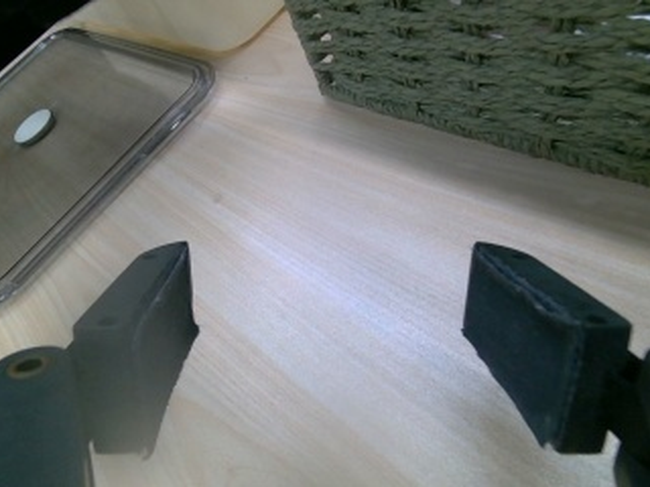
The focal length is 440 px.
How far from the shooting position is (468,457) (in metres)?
0.126

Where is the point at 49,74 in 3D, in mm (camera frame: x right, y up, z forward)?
(-254, 157, 386)

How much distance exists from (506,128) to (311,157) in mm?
86

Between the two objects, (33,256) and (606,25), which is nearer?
(606,25)

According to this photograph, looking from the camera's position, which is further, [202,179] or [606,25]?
[202,179]

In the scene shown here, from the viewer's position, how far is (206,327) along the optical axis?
17.9cm

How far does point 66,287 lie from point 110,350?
0.190 meters

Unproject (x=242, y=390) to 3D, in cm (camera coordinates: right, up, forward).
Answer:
(-3.0, -5.4, 15.9)

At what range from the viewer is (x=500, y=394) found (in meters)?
0.132

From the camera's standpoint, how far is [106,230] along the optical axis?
23.6 cm

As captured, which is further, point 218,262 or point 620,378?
point 218,262

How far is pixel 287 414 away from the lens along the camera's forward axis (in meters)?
0.149

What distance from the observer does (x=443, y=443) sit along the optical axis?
0.130 meters

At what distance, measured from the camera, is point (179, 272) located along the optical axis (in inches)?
3.45

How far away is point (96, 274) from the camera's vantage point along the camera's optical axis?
219 mm

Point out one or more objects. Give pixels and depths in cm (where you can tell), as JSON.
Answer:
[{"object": "clear lid", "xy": [68, 143]}, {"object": "round white knob", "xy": [35, 126], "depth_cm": 32.8}]

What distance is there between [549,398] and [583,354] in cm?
1.1
